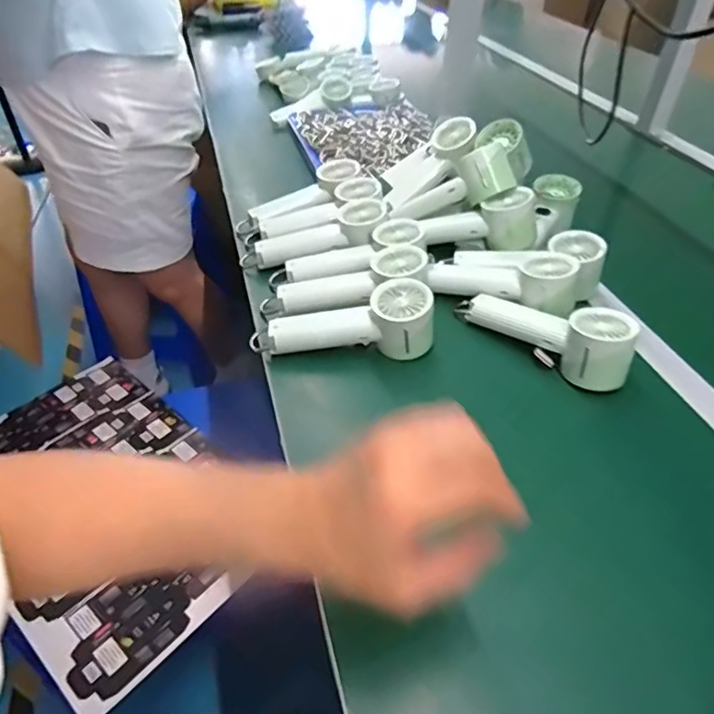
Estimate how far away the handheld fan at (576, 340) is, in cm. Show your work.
Opposite edges: (456, 311), (632, 359)
True span: about 19.5 cm
Span in the image = sqrt((632 - 456)^2 + (359 - 311)^2) = 182 px
Focal length: about 550 px
Distance from the camera = focal length * true span / span in the image = 550 * 19.5 / 182 = 58.9 cm
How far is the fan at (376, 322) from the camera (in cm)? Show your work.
Opposite edges: (252, 336), (434, 335)
True span: about 19.5 cm
Span in the image = sqrt((434 - 252)^2 + (336 - 335)^2) = 182 px
Distance from the camera = focal length * true span / span in the image = 550 * 19.5 / 182 = 58.9 cm
